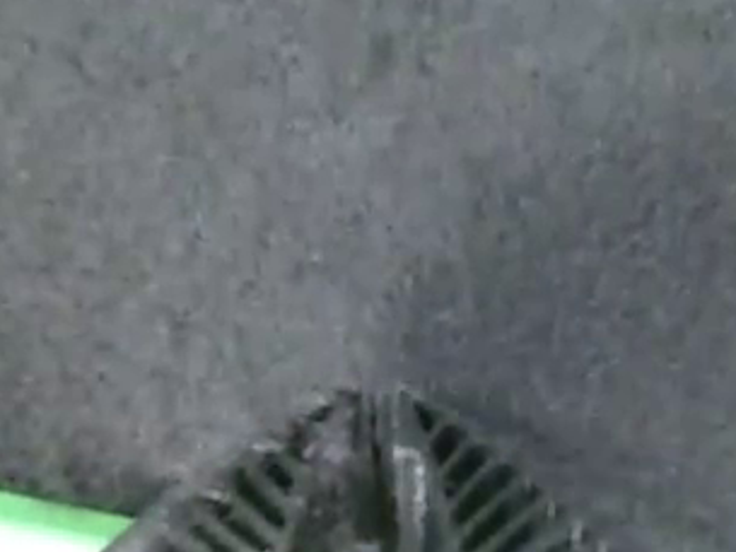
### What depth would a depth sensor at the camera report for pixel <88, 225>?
12.8 centimetres

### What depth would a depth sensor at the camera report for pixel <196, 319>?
12.9 centimetres

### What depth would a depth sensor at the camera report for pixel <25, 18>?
12.4 centimetres

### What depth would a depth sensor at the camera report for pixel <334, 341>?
12.8 centimetres

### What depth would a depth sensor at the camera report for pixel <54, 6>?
12.3 centimetres

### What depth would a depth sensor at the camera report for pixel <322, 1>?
12.0 centimetres

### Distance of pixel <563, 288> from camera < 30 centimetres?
yes

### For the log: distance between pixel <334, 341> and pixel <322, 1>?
3.8 centimetres

